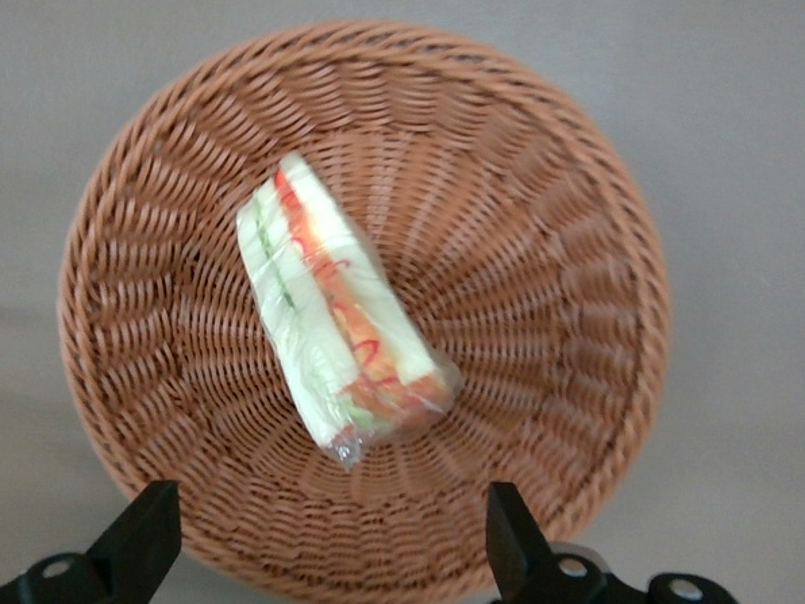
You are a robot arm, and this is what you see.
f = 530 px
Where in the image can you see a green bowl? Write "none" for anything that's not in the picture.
none

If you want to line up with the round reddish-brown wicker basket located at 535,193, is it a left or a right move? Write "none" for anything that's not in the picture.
right

